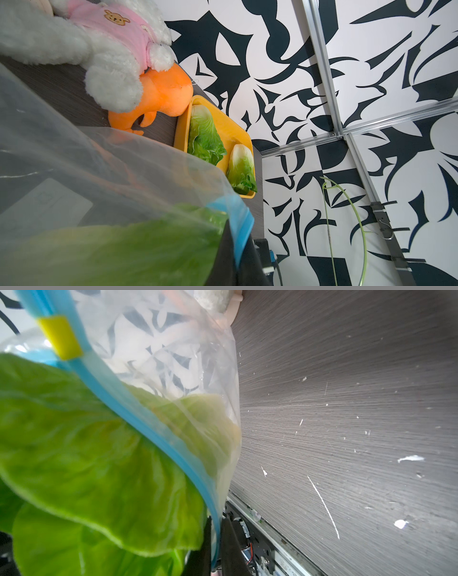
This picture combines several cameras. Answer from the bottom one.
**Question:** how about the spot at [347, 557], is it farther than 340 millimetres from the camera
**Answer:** No

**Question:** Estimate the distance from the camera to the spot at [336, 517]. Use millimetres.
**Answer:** About 208 millimetres from the camera.

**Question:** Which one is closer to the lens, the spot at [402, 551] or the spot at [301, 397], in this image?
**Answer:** the spot at [402, 551]

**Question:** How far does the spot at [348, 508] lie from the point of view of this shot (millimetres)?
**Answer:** Its depth is about 193 millimetres.

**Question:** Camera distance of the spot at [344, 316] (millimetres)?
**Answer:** Depth: 173 millimetres.

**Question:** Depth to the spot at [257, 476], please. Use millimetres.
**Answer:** Around 354 millimetres.

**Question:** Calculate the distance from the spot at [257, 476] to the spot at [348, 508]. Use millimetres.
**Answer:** Around 178 millimetres.

